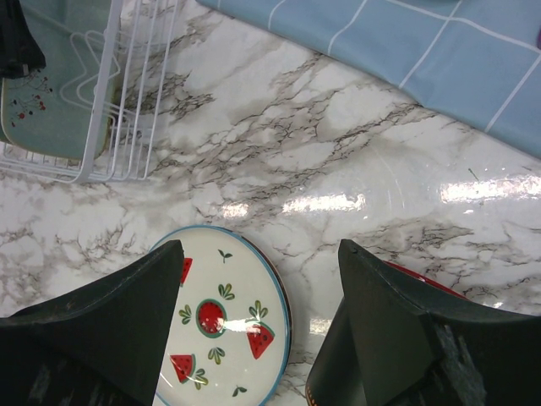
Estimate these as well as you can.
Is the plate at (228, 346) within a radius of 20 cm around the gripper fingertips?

no

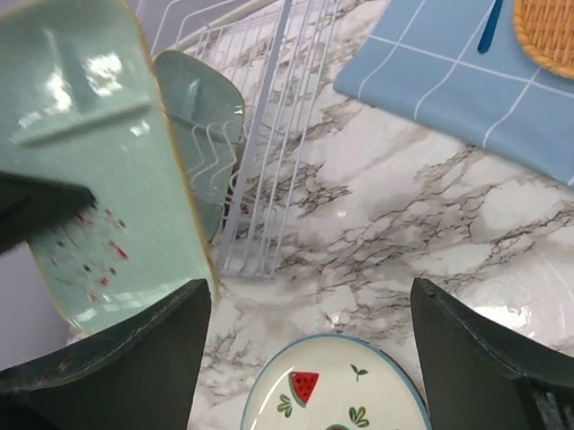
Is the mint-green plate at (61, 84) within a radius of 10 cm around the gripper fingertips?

no

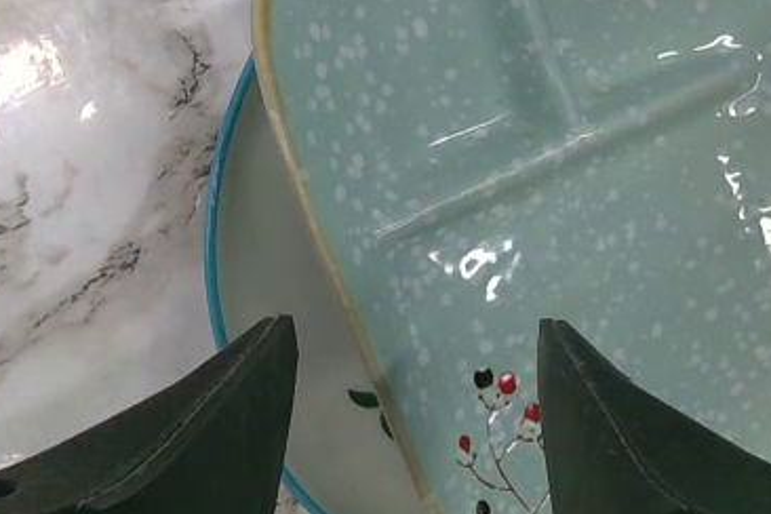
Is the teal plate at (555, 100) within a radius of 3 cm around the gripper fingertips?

no

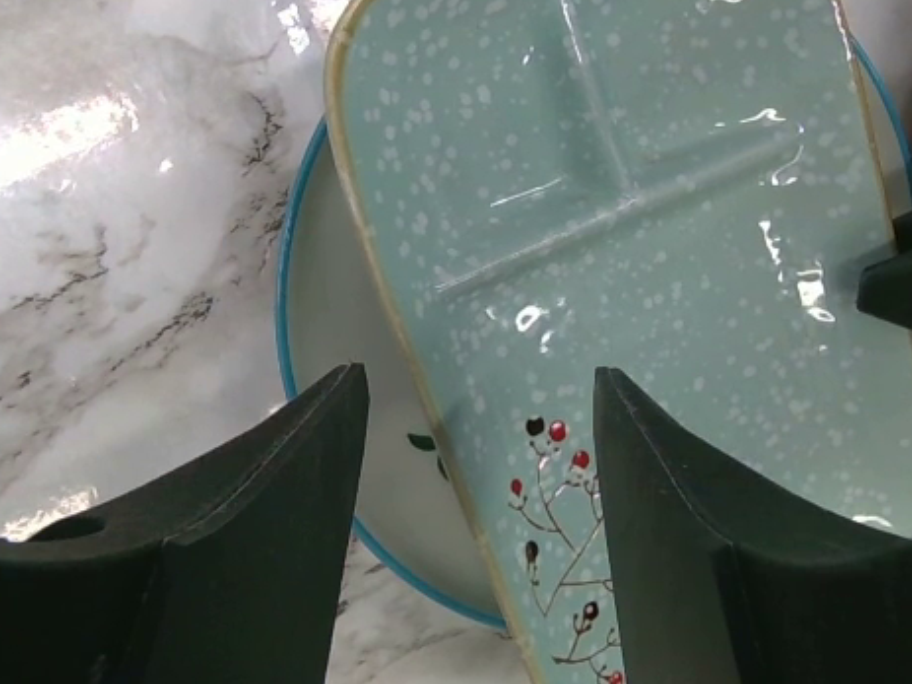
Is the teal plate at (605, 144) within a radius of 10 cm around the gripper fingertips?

yes

